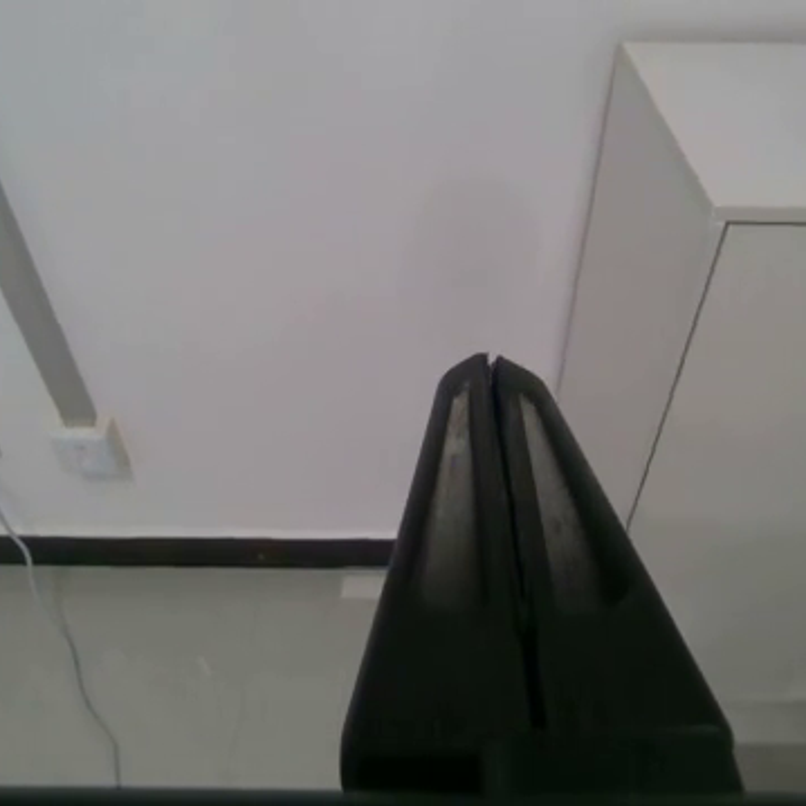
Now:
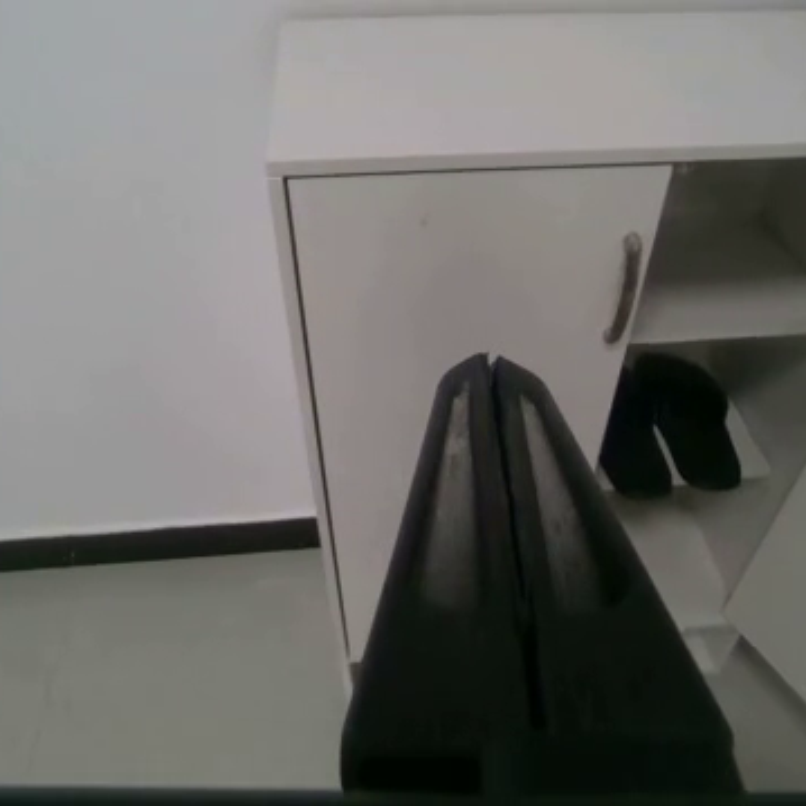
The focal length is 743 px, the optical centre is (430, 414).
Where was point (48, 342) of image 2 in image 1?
[294, 350]
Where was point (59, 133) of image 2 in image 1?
[359, 146]
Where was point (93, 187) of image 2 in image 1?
[378, 201]
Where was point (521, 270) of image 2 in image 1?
out of view
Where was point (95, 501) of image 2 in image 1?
[297, 507]
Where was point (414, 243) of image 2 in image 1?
out of view
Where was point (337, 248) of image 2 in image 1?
[754, 298]
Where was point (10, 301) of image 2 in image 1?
[268, 309]
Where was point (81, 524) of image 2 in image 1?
[279, 527]
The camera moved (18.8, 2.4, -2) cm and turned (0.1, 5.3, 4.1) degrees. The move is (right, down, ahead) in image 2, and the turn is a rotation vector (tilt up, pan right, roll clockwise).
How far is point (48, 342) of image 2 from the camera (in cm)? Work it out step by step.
Same point in image 1: (294, 350)
Lens distortion: small
With the camera's turn undone = (294, 350) rotated by (-0.1, -5.3, -4.1) degrees = (217, 363)
Shift in x = 217 − 48 = 169 px
Pixels from centre = 217 − 430 = -213 px
Depth = (focal length × move right − pixels from centre × move ahead) / shift = (743 × 18.8 − (-213) × (-2)) / 169 = (13968.4 − 426) / 169 = 13542.4 / 169 = 80.1 cm
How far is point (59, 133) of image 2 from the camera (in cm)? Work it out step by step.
Same point in image 1: (359, 146)
Lens distortion: small
With the camera's turn undone = (359, 146) rotated by (-0.1, -5.3, -4.1) degrees = (270, 152)
Shift in x = 270 − 59 = 211 px
Pixels from centre = 270 − 430 = -160 px
Depth = (focal length × move right − pixels from centre × move ahead) / shift = (743 × 18.8 − (-160) × (-2)) / 211 = (13968.4 − 320) / 211 = 13648.4 / 211 = 64.7 cm
